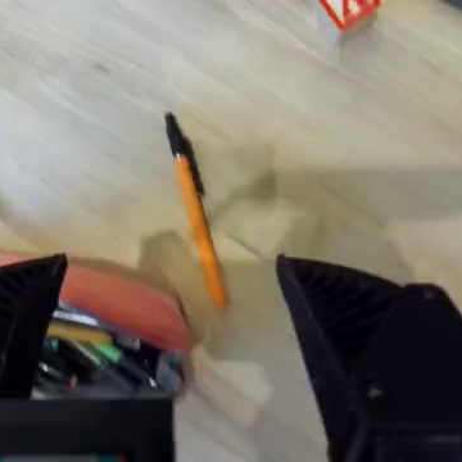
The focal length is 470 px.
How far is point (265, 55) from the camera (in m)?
0.34
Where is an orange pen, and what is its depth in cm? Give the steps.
Pixel: (193, 211)
Edge pixels: (175, 118), (218, 307)
Apparent span = √((218 - 175)² + (307 - 118)²) = 194 px
Actual span ≈ 14.3 cm
Depth = focal length × actual span / apparent span = 470 × 14.3 / 194 = 34.6 cm
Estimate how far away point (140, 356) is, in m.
0.33
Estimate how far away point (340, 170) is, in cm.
33.0
